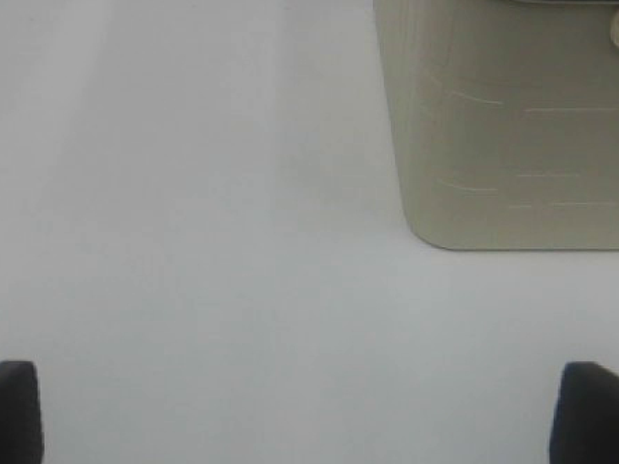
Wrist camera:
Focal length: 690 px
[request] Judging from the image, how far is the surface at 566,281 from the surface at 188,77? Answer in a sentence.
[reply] The distance separating the surface at 566,281 and the surface at 188,77 is roughly 33.2 cm.
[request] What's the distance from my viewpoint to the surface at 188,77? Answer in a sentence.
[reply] The surface at 188,77 appears at a camera distance of 57.3 cm.
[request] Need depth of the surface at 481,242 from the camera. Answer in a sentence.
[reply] The picture puts the surface at 481,242 at a depth of 45.3 cm.
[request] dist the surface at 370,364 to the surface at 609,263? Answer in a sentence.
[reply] Going straight from the surface at 370,364 to the surface at 609,263 covers 18.0 cm.
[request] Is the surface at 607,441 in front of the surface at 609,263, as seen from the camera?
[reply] Yes
